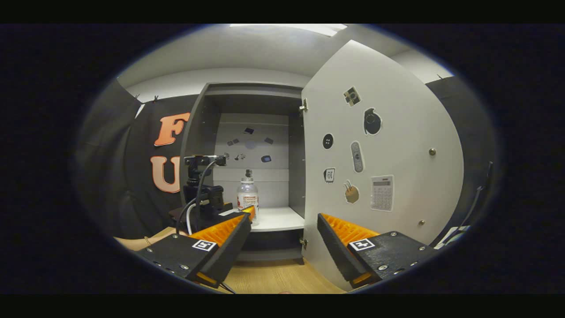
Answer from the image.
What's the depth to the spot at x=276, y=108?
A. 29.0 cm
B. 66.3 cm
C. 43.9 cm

B

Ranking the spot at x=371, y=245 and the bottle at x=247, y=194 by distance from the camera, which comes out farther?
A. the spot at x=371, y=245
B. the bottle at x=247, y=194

B

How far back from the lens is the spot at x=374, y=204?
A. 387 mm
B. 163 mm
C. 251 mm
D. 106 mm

B

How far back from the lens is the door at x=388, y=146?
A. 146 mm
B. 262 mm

A

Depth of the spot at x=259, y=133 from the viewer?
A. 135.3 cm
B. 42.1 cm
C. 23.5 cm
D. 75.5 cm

D

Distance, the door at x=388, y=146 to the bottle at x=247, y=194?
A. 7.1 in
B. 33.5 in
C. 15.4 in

C

